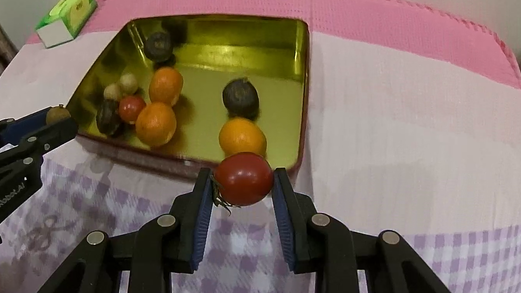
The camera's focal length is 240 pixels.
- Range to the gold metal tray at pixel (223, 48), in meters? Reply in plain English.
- The gold metal tray at pixel (223, 48) has a depth from the camera of 0.30 meters.
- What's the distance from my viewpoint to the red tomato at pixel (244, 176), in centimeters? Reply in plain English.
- From the lens, the red tomato at pixel (244, 176) is about 11 centimeters away.
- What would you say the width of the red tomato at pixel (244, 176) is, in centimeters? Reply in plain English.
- A grasp on the red tomato at pixel (244, 176) requires a jaw opening of about 3 centimeters.
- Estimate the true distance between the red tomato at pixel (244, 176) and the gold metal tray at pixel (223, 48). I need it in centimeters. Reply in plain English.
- A straight line from the red tomato at pixel (244, 176) to the gold metal tray at pixel (223, 48) would be 22 centimeters long.
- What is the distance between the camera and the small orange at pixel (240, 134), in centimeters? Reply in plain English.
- Seen from the camera, the small orange at pixel (240, 134) lies at a depth of 19 centimeters.
